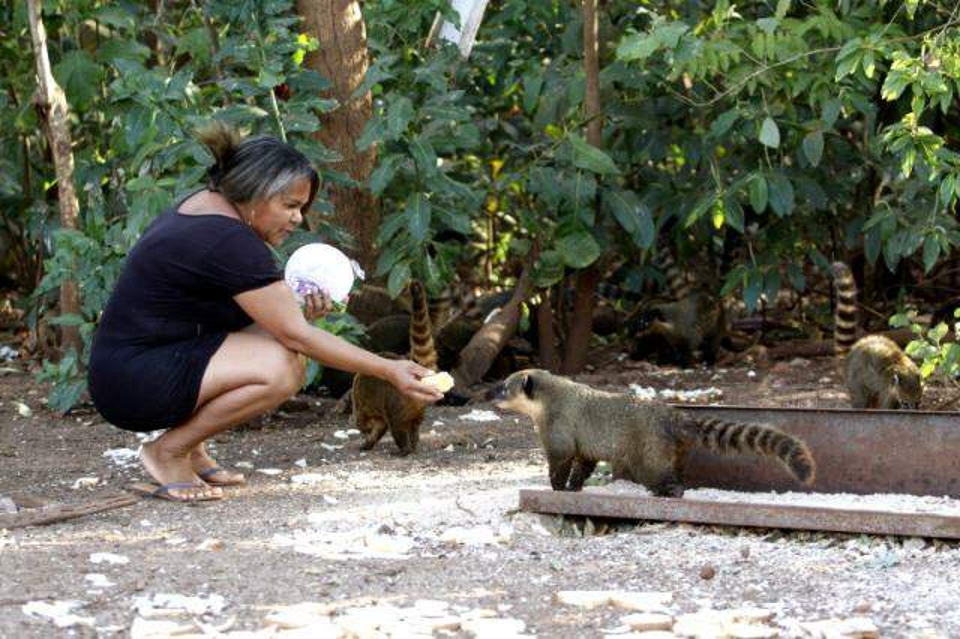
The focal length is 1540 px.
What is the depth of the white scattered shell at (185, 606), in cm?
449.2
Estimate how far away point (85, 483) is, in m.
6.852
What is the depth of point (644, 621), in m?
4.230
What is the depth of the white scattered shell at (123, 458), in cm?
749.0
